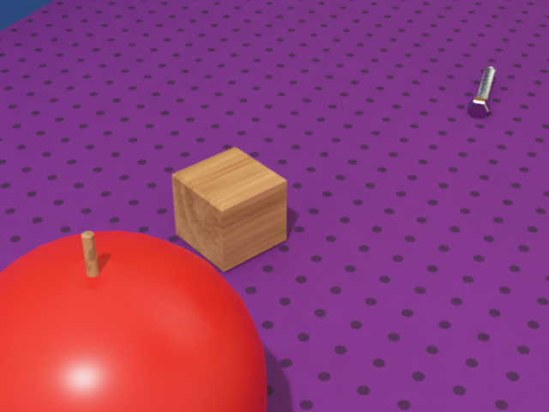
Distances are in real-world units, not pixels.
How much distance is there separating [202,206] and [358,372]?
0.236ft

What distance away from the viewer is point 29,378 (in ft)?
0.59

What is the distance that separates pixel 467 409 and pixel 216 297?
0.09 meters

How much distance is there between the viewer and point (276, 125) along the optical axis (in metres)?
0.38

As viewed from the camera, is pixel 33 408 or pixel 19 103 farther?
pixel 19 103

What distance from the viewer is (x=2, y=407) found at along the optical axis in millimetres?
182

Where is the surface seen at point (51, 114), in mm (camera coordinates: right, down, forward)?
(-91, -37, 383)

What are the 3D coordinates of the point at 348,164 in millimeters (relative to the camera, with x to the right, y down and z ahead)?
(28, -16, 353)

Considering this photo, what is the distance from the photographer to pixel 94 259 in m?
0.19

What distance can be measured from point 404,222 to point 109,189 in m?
0.11

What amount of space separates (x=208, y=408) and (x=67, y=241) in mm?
51

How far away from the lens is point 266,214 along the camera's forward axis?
11.79 inches

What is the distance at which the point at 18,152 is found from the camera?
0.36 m

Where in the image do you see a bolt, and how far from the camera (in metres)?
[481,98], 0.379 metres

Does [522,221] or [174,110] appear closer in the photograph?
[522,221]

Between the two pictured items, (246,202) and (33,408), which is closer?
(33,408)

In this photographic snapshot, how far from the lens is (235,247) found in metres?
0.30

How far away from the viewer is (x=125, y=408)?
180 mm
